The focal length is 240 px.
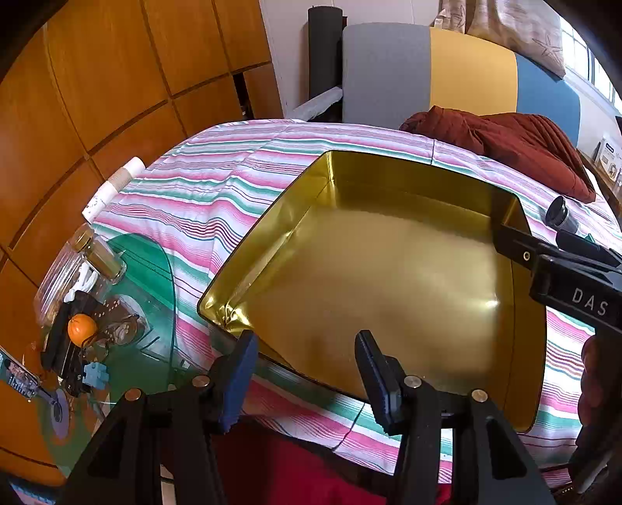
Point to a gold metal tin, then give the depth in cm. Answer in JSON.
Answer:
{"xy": [389, 272], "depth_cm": 22.5}

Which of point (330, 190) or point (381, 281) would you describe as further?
point (330, 190)

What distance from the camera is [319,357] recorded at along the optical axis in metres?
0.19

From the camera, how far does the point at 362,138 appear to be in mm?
414

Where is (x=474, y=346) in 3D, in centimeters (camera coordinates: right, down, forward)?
(14.9, 6.7, 16.5)

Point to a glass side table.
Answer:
(150, 275)

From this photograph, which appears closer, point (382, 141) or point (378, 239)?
point (378, 239)

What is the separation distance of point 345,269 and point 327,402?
12.7 centimetres

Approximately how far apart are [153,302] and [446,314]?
322 millimetres

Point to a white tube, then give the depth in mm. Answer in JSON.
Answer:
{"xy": [113, 190], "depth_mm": 499}

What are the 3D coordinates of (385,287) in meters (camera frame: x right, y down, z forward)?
(0.074, 0.016, 0.215)

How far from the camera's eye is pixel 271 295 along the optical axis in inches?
9.07

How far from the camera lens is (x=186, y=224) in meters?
0.33

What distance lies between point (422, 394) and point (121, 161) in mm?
875

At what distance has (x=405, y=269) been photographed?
223mm

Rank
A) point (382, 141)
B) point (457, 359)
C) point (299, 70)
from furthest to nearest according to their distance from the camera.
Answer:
point (299, 70), point (382, 141), point (457, 359)

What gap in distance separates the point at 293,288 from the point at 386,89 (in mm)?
951

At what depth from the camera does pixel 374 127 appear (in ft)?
1.46

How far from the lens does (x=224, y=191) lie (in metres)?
0.34

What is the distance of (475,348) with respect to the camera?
164 mm
